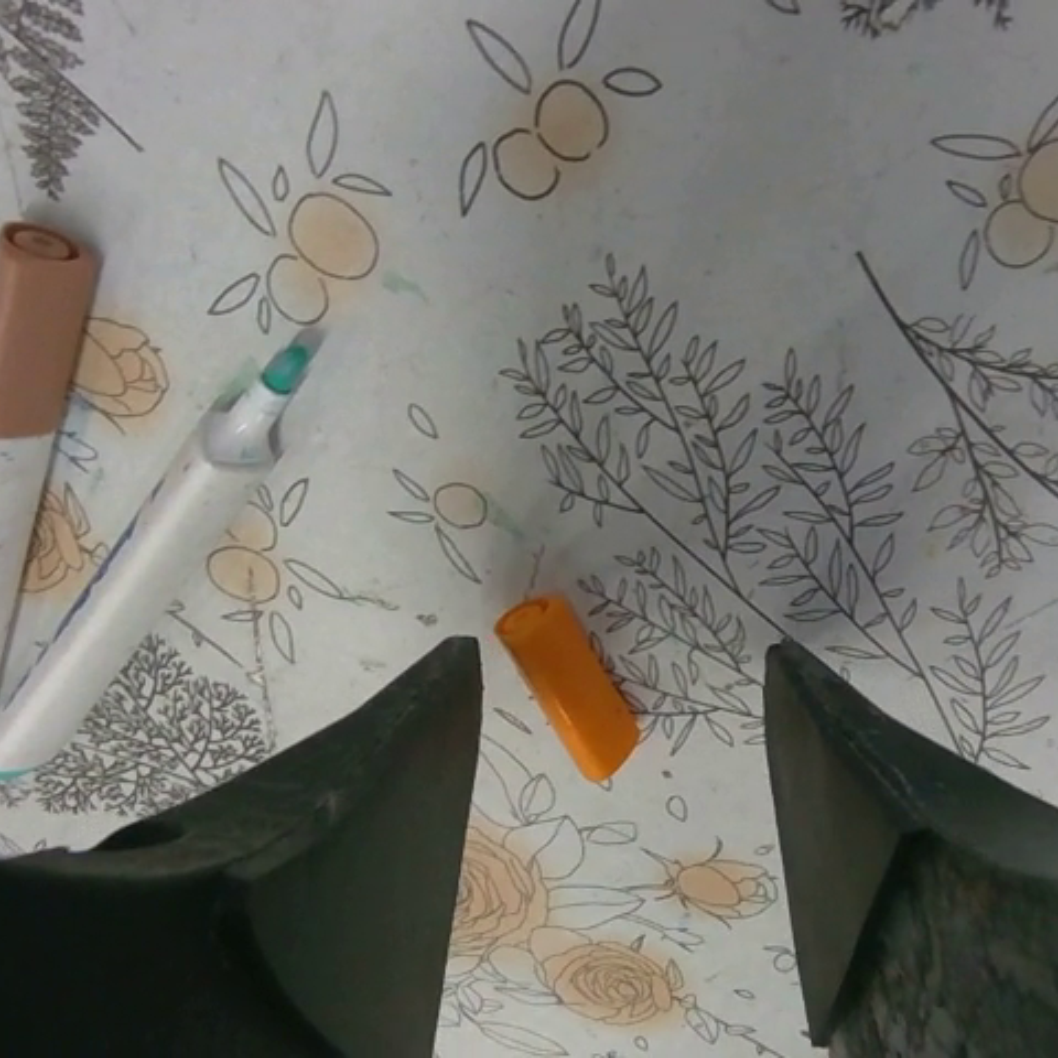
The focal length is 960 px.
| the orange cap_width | 1.2 centimeters. |
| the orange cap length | 3.3 centimeters. |
